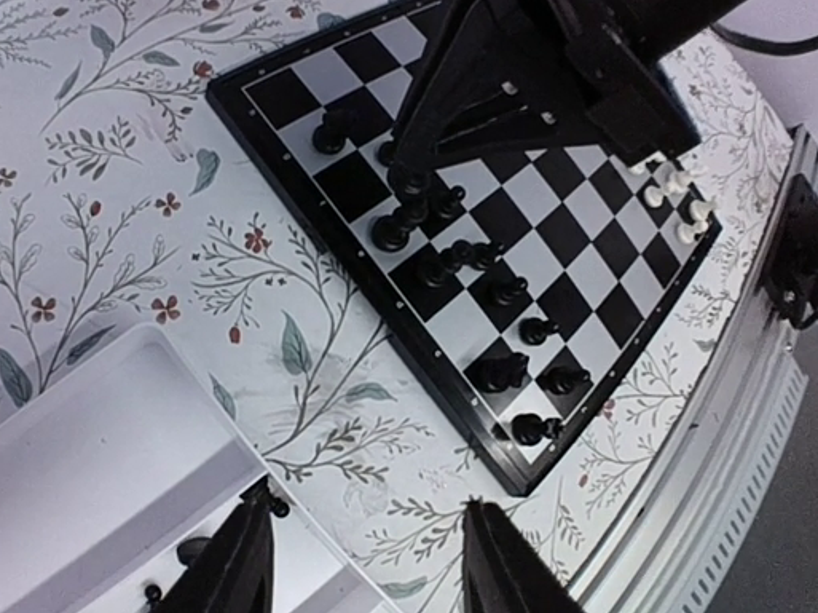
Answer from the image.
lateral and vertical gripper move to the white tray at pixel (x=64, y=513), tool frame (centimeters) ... 14 to the left, 11 down
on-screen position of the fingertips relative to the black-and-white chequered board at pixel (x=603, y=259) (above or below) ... below
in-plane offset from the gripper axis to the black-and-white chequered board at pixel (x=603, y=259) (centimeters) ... 15 to the right, 6 down
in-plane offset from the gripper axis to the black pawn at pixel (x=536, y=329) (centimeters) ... 9 to the right, 7 down
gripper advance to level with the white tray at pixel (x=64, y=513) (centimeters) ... 7
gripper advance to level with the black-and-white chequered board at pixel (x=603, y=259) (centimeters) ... 23
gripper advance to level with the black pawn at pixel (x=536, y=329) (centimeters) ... 17
